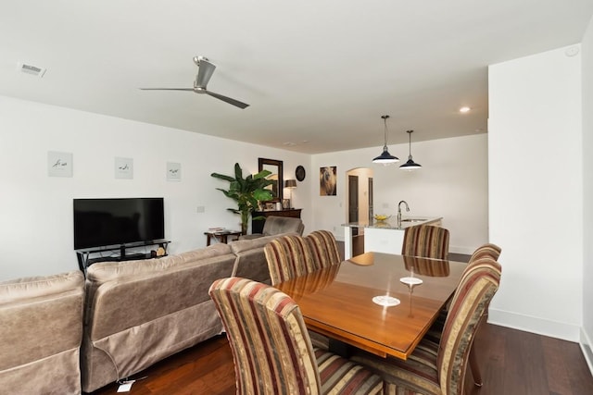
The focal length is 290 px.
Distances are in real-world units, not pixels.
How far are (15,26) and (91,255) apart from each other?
3337 mm

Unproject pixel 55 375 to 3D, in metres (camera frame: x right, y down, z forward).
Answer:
(-1.40, 1.03, 1.67)

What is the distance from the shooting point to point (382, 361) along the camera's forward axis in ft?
4.84

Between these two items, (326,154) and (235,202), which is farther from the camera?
(326,154)

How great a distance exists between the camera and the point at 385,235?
13.5 feet

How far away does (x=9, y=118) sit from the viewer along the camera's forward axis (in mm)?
3684

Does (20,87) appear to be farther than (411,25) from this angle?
Yes

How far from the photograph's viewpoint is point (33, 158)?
152 inches

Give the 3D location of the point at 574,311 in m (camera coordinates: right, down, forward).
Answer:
(2.43, 1.00, 2.50)

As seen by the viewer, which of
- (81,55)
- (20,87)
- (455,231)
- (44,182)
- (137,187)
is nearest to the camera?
(81,55)

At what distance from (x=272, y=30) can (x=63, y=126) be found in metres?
3.70

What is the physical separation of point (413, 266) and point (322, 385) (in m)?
1.34

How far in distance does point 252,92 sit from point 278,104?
56 centimetres

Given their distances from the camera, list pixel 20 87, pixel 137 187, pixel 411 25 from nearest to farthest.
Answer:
pixel 411 25
pixel 20 87
pixel 137 187

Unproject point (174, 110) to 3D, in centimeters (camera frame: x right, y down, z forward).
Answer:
(-179, -128, 420)

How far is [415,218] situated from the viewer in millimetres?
5270

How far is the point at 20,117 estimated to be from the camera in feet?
12.3

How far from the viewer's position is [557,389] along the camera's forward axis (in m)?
1.92

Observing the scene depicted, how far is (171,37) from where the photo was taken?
7.45 feet

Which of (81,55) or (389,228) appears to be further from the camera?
(389,228)

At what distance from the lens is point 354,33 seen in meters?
2.25

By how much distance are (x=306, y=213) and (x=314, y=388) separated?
7345 mm

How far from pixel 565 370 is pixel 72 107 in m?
6.13
